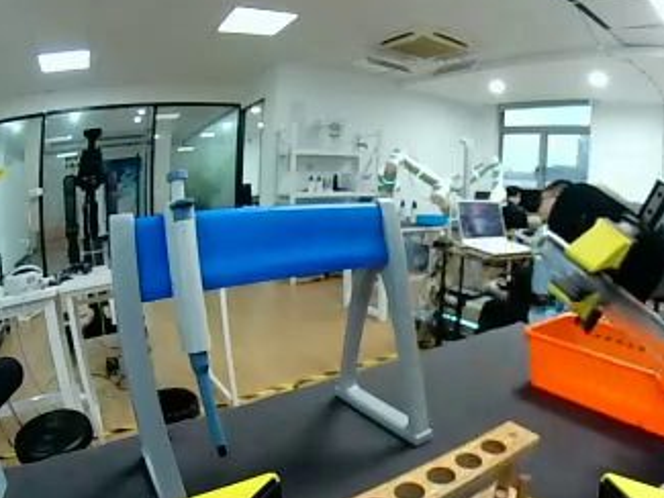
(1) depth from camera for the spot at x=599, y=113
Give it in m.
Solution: The spot at x=599, y=113 sits about 4.663 m away.
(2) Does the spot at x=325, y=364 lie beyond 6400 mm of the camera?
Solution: no
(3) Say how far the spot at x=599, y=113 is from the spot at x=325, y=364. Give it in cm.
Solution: I'd say 472.0 cm.
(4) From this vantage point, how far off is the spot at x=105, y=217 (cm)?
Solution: 293.1 cm, roughly.
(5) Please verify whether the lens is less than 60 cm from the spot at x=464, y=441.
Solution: yes
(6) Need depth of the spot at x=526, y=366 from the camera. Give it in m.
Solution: Maybe 0.652 m.
